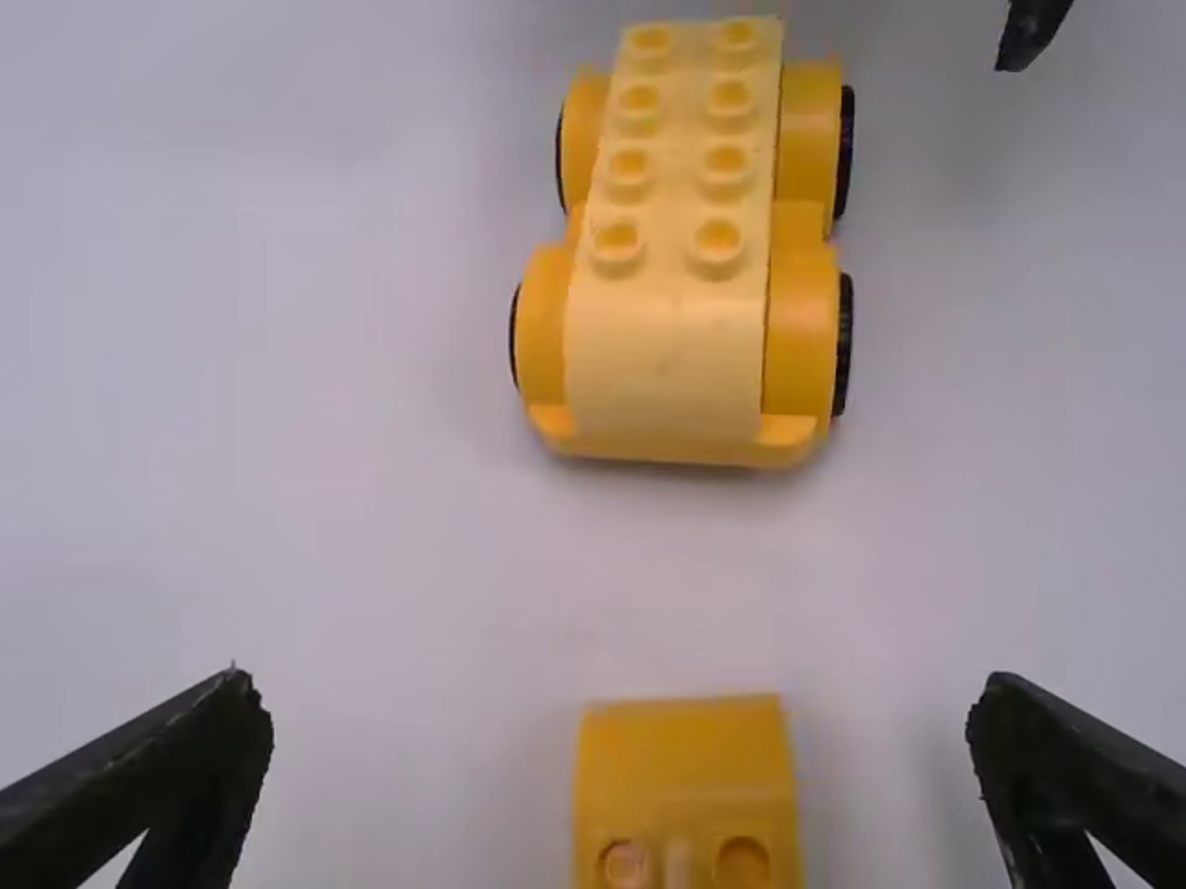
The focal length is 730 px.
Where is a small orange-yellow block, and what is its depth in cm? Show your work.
Location: (682, 769)
Opposite edges: (573, 791), (795, 791)
Span in pixels = 795 - 573 = 222 px
Actual span ~ 3.1 cm
Distance = focal length * actual span / span in pixels = 730 * 3.1 / 222 = 10.2 cm
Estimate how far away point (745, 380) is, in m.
0.116
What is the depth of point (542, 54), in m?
0.207
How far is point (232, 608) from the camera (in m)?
0.150
